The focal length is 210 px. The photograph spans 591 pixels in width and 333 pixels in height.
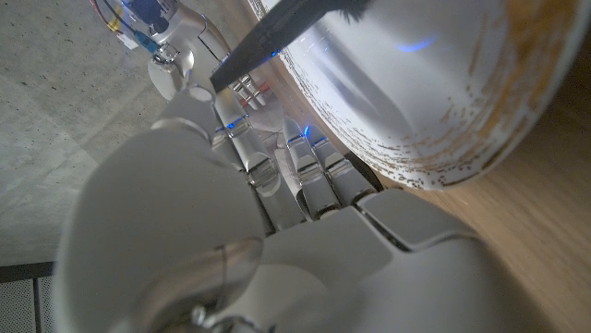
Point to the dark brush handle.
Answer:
[276, 33]

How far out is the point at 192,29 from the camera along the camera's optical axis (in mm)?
290

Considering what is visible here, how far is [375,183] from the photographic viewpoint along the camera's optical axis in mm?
258

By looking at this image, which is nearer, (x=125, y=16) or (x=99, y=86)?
(x=125, y=16)

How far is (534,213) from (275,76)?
0.502 meters

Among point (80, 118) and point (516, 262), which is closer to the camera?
point (516, 262)

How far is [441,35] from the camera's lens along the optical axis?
6.8cm

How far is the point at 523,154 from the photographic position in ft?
0.250

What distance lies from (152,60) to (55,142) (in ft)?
2.674

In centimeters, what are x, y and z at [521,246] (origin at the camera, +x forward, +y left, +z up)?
(10.7, -11.9, -3.6)

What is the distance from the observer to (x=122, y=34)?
0.871ft

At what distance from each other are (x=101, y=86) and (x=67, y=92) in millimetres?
87

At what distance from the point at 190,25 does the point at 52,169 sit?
998 millimetres

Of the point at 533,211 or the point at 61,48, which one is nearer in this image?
the point at 533,211

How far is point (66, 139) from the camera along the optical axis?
774mm

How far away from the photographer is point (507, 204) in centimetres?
9.8

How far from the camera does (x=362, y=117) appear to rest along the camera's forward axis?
0.515 ft

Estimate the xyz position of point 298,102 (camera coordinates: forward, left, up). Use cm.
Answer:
(44.5, -1.7, 13.6)
